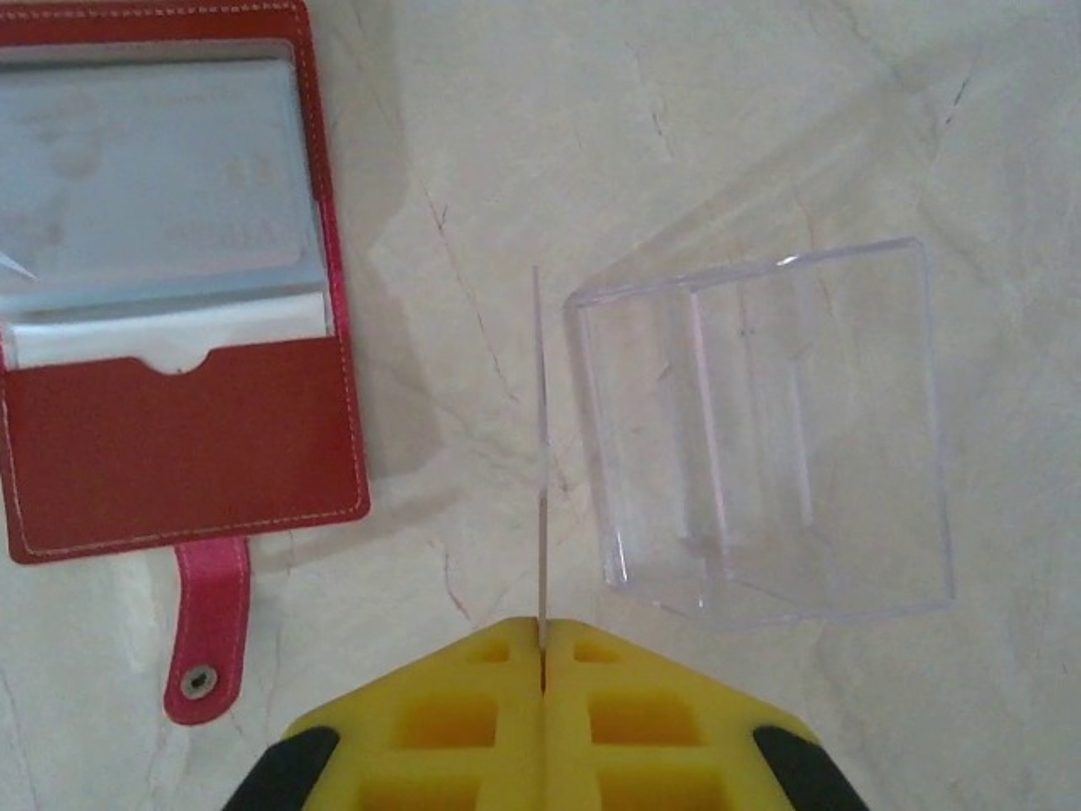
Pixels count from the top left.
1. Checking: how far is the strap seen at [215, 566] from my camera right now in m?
0.211
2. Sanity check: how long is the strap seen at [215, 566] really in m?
0.053
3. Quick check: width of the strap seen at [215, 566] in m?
0.021
